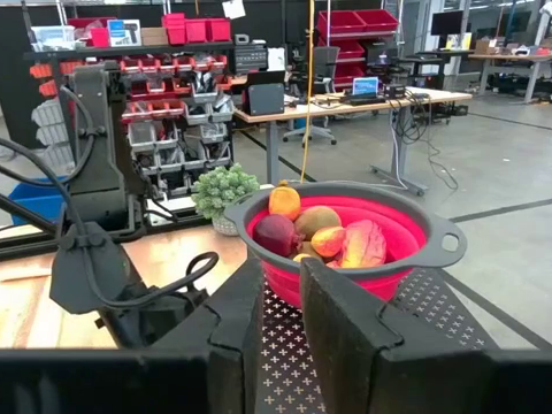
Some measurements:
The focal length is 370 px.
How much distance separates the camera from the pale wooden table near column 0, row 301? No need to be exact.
Looks like 0.6 m.

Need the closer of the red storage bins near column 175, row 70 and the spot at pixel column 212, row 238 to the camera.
The spot at pixel column 212, row 238 sits closer.

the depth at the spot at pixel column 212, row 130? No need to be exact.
I'd estimate 2.4 m.

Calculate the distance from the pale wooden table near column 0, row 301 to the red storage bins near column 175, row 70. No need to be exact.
It's about 1.9 m.

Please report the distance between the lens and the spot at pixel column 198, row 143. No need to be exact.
About 2.4 m.

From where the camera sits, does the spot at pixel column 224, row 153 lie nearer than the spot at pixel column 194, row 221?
no

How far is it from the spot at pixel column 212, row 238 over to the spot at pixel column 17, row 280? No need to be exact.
My estimate is 0.4 m.

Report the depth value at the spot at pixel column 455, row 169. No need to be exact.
Its depth is about 3.7 m.

